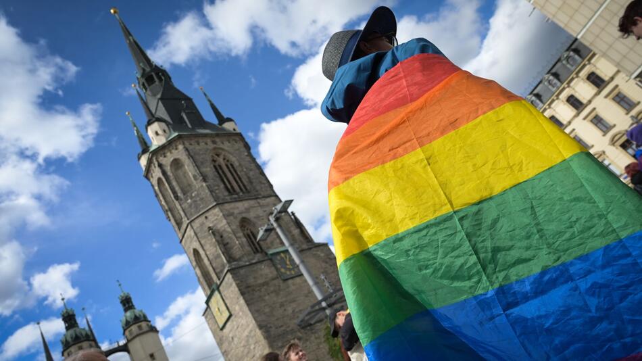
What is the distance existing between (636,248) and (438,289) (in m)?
0.52

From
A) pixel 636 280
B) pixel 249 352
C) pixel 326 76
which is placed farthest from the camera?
pixel 249 352

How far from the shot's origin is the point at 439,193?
1449mm

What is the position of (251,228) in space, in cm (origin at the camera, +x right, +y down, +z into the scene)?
(-438, 301, 2941)

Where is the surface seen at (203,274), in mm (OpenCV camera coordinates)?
(-7487, 5977, 29719)

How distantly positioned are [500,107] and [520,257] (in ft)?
1.52

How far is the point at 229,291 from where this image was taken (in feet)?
87.4

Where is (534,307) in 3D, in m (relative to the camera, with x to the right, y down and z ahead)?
(0.59, 0.35, 1.28)

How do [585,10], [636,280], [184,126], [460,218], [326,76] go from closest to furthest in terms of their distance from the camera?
1. [636,280]
2. [460,218]
3. [326,76]
4. [585,10]
5. [184,126]

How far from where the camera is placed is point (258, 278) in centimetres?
2650

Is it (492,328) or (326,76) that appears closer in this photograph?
(492,328)

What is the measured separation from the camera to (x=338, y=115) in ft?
6.70

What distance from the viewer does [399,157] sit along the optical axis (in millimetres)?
1564

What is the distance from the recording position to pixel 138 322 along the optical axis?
62.9 m

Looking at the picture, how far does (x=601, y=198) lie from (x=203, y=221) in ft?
95.8

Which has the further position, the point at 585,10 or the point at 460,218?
the point at 585,10

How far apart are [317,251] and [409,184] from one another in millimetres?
27744

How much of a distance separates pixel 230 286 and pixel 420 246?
26.2 meters

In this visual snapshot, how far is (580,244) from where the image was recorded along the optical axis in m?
1.24

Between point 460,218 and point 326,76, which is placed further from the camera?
point 326,76

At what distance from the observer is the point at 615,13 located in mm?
13992

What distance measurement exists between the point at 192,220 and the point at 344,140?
29086 millimetres

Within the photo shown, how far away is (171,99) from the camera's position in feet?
119
